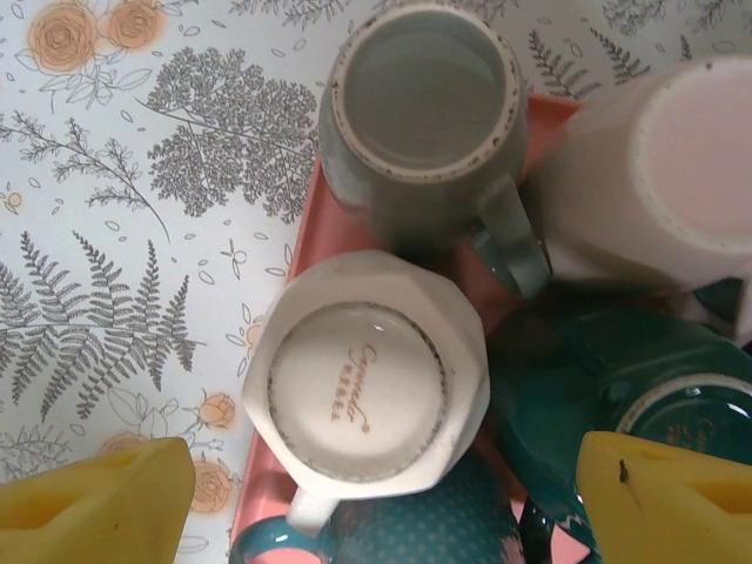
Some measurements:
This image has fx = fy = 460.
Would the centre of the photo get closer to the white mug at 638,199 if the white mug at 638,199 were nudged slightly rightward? no
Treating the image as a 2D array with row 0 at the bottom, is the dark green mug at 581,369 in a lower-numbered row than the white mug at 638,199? yes
